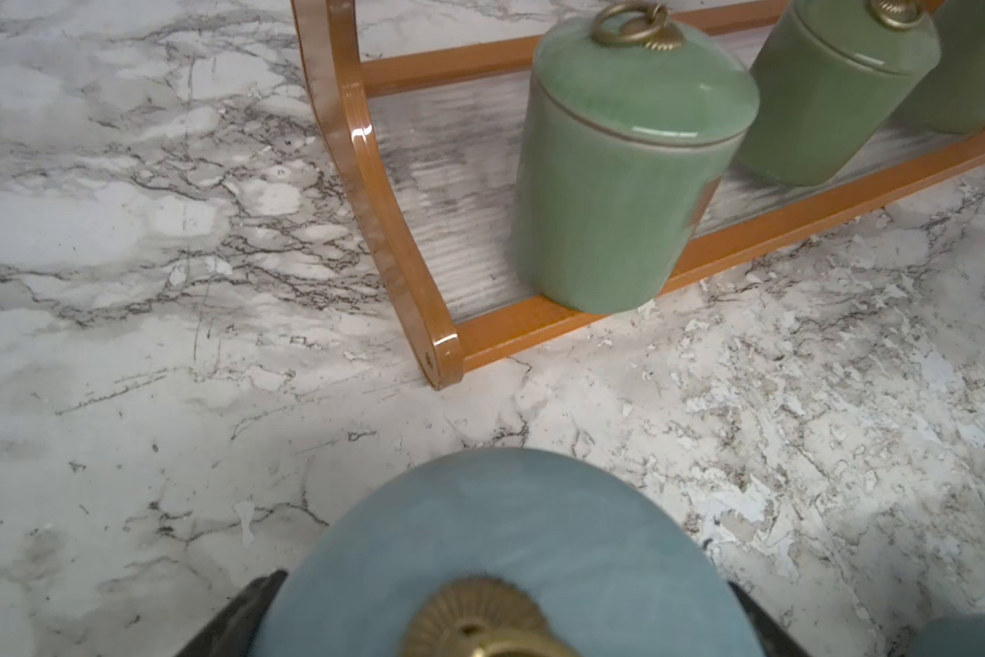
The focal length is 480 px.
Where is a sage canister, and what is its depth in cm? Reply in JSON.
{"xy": [641, 110], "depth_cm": 14.6}
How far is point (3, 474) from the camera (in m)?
0.17
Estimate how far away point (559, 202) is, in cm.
17.5
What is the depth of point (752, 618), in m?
0.08
